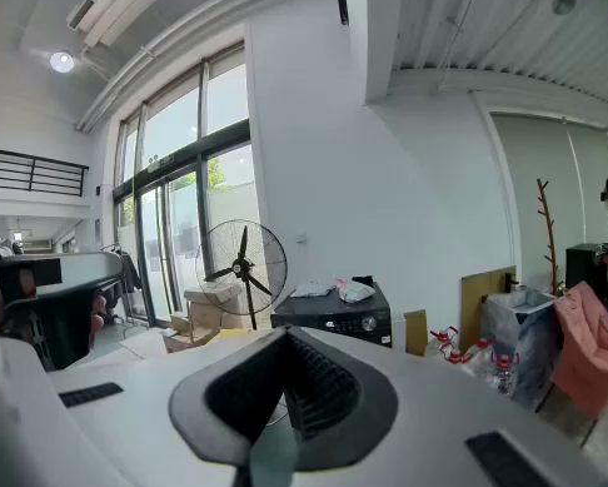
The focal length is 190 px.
From the viewpoint of this photo, the black pedestal fan at (243, 266) is 1.66 m away.
From the viewpoint of this photo, point (337, 82) is 1.66 m away.
From the viewpoint of this photo, point (359, 227) is 1.75 m away.
From the viewpoint of this photo, the plain white wall at (387, 175) is 1.66 m away.
From the viewpoint of this photo, point (155, 308) is 3.00 m away.
